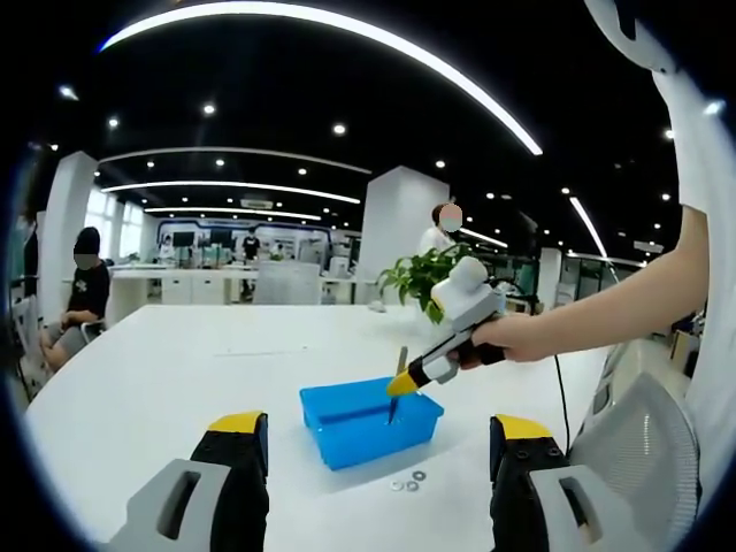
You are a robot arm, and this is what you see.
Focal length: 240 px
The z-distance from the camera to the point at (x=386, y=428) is 0.8 ft.
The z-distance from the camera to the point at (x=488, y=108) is 4.4 ft.
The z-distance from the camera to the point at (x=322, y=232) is 16.0 ft.
